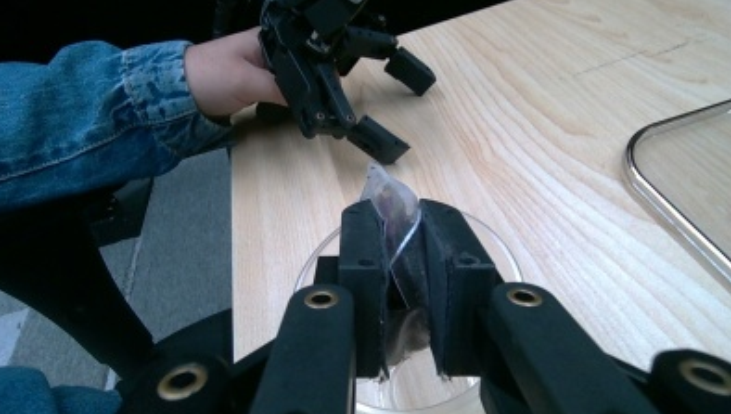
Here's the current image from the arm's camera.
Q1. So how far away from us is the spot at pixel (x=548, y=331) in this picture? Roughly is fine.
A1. 6 cm.

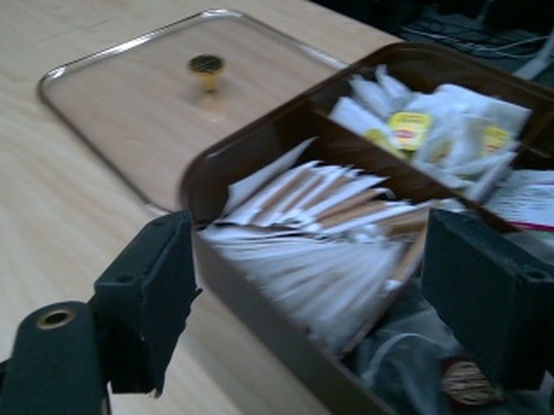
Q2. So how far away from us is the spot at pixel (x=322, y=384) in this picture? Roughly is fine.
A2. 17 cm.

